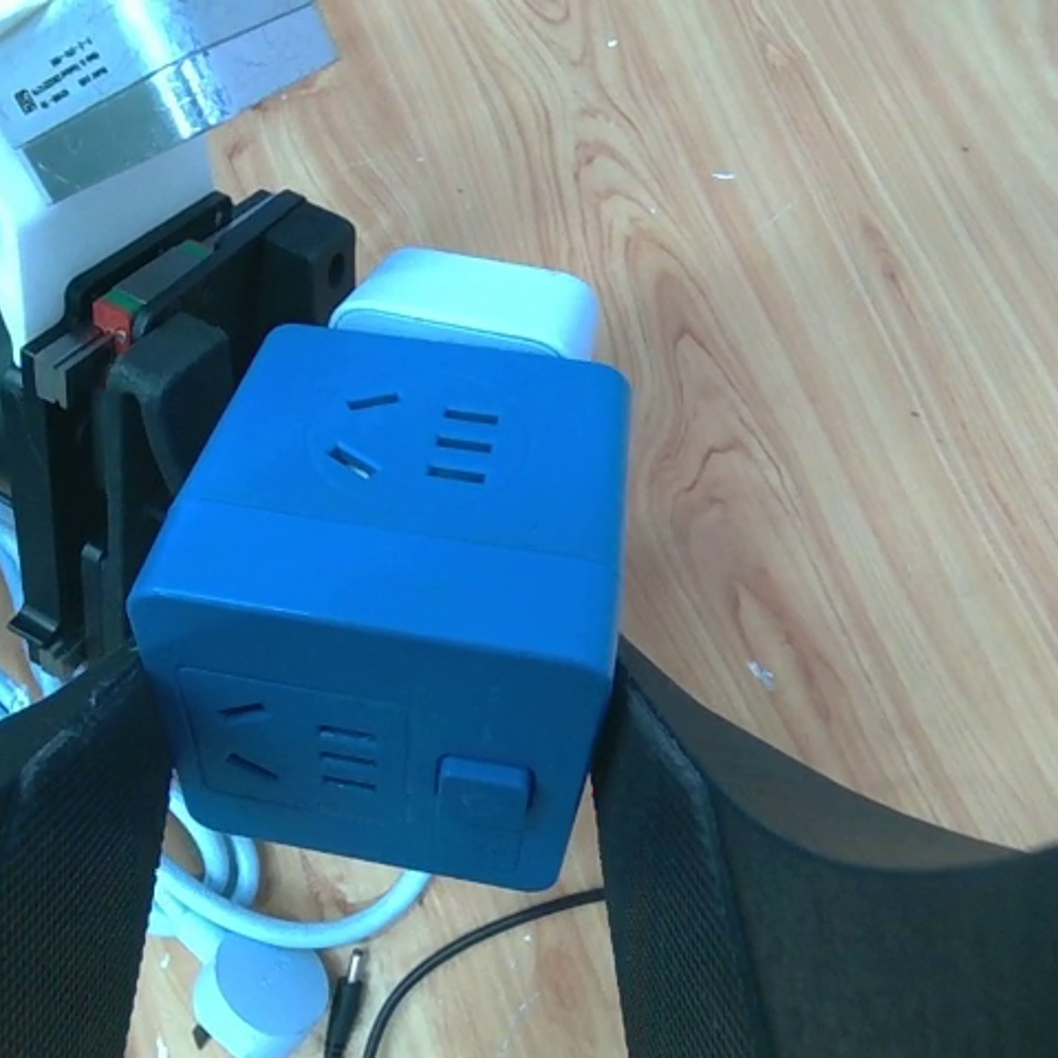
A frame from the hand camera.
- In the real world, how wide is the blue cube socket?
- 0.057m
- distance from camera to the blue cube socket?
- 0.111m
